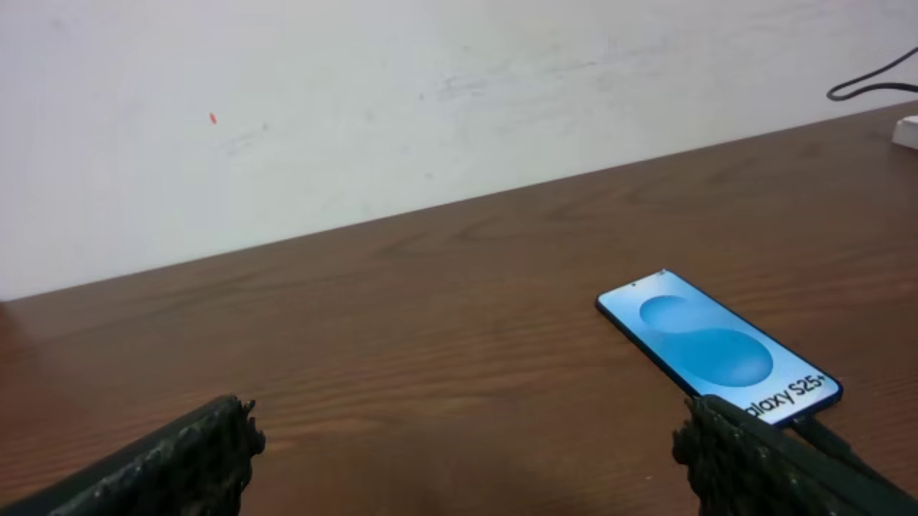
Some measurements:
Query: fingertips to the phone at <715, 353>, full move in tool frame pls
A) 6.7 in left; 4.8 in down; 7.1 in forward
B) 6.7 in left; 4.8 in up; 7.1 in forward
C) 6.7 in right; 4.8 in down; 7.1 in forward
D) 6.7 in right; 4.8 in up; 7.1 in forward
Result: C
